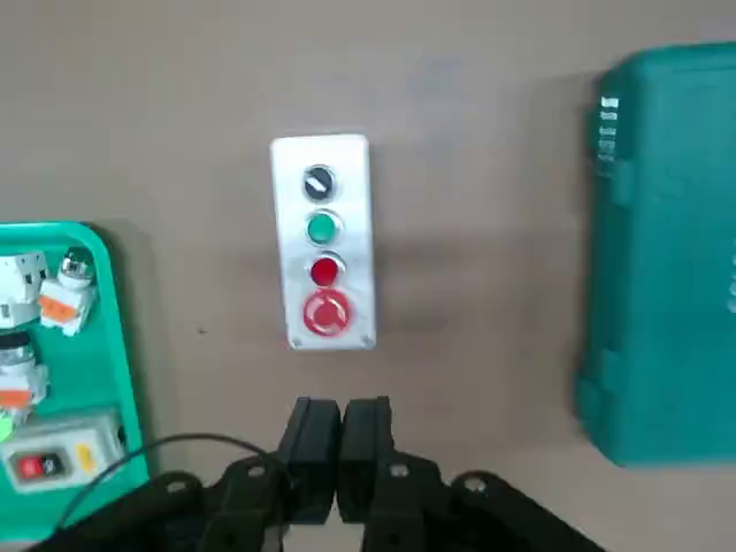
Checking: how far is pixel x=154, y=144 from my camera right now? Roughly 39.9 cm from the viewpoint.
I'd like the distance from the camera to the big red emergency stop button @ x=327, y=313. The big red emergency stop button @ x=327, y=313 sits about 34.5 cm away.
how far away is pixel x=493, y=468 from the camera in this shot It's 47.4 cm away.
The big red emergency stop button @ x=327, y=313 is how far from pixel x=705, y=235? About 29.7 cm apart.
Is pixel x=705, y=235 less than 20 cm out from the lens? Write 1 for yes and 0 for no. 0
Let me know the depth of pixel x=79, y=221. It's about 41.7 cm away.
